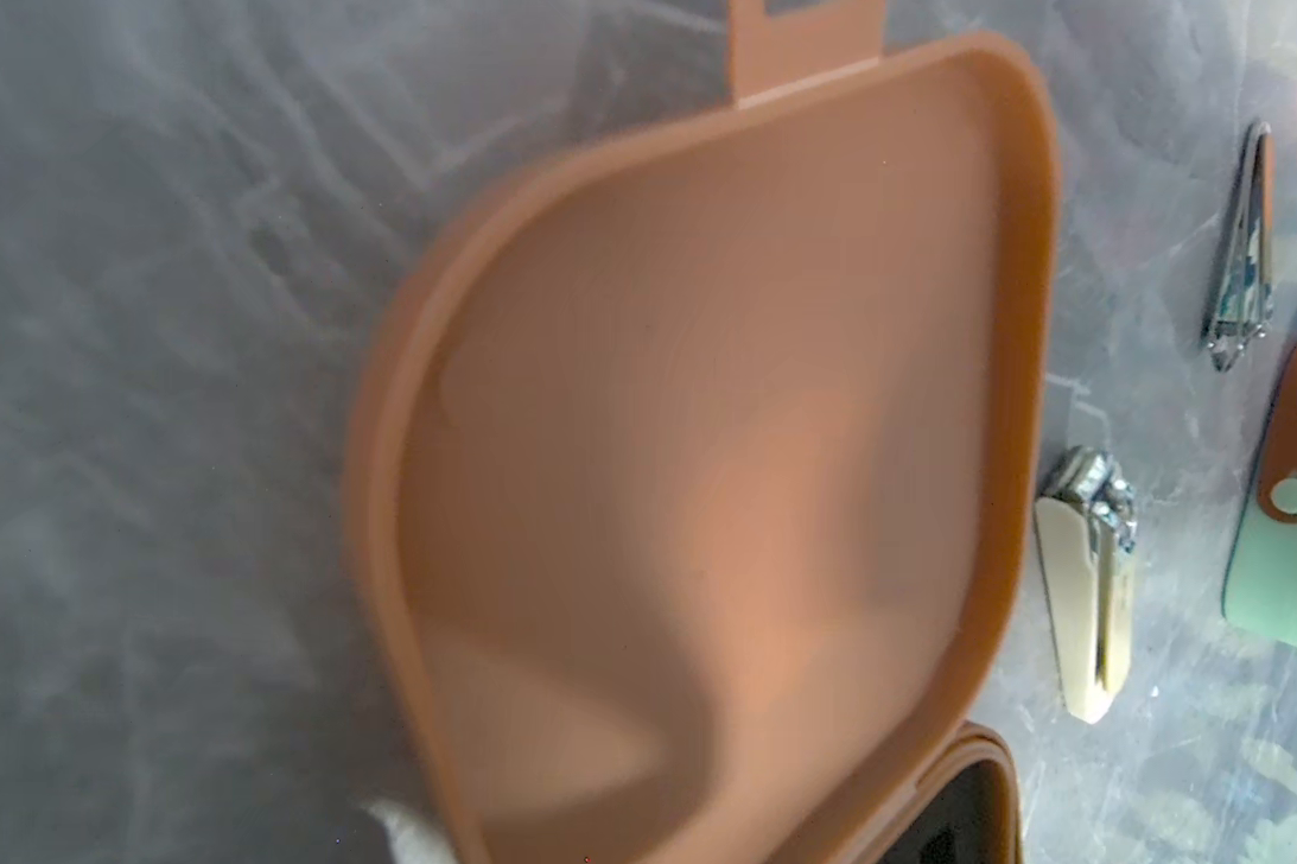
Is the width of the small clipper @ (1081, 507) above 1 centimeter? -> Yes.
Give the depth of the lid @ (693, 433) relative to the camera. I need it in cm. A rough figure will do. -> Roughly 10 centimeters.
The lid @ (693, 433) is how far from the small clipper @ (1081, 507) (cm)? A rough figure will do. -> Roughly 12 centimeters.
